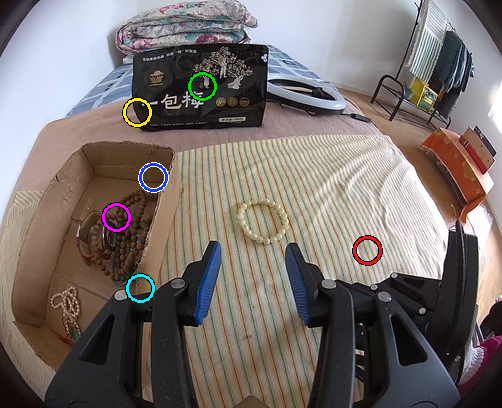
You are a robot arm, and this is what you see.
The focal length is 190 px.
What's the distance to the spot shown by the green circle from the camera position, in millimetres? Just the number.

279

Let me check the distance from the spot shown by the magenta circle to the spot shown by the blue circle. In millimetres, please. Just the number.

74

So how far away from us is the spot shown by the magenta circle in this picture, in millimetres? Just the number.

176

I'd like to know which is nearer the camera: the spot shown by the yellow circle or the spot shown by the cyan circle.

spot shown by the cyan circle

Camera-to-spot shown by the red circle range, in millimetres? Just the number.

213

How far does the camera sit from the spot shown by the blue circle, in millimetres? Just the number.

227

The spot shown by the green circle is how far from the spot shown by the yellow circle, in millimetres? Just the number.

127

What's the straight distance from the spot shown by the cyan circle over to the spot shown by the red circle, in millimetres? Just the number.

253

